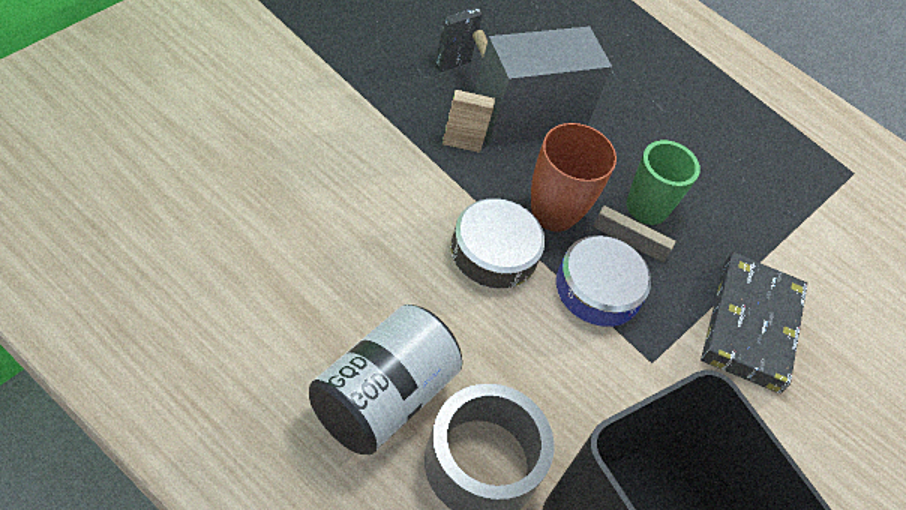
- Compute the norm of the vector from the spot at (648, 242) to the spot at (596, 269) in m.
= 0.082
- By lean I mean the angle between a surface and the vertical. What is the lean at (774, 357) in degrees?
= 90
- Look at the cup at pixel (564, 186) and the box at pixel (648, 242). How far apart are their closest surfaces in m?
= 0.012
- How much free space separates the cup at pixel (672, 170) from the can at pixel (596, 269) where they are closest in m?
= 0.058
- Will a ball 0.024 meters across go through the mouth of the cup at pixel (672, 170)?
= yes
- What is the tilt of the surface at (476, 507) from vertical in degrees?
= 0
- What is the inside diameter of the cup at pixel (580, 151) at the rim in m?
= 0.067
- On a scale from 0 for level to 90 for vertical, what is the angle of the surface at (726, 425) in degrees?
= 90
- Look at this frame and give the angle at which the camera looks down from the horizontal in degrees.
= 54
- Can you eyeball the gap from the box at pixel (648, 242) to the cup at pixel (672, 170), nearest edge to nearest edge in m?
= 0.021
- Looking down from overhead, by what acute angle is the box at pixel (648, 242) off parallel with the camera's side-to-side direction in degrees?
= 27
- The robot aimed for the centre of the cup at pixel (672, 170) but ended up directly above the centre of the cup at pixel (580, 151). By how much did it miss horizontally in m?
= 0.103
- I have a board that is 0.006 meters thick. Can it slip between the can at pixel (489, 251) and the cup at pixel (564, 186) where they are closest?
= yes
